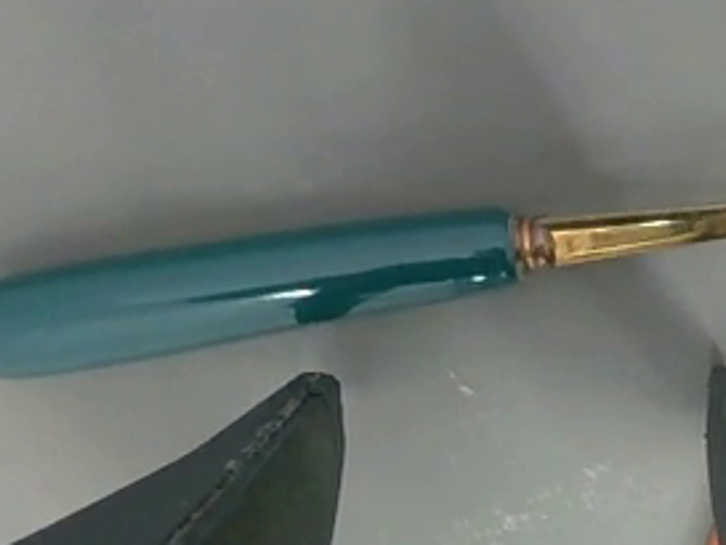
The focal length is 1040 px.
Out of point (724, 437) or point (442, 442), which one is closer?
point (724, 437)

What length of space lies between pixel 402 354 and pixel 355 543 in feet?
0.120

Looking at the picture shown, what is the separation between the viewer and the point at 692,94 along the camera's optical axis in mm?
128

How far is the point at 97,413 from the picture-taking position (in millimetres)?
171

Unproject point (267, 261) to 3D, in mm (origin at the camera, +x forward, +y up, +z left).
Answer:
(146, 2, 13)

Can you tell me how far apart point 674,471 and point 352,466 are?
50mm

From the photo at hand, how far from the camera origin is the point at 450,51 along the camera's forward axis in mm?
133

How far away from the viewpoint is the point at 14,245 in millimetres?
161

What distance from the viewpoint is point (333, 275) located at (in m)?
0.143

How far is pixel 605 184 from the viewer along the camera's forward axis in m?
0.136

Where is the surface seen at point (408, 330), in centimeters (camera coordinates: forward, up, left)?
(15.2, -0.8, -0.7)

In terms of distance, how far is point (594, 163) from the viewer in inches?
5.31

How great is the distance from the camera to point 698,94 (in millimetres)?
128

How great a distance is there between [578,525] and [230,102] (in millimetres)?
82

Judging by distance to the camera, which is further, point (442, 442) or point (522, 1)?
point (442, 442)

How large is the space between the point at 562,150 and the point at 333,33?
33mm

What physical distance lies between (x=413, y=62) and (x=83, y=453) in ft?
0.281

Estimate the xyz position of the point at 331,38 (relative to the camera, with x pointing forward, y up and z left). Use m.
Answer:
(0.137, 0.030, 0.004)

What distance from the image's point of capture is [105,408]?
170 mm

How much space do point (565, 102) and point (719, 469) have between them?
5.5 centimetres

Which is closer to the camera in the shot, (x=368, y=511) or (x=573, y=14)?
(x=573, y=14)
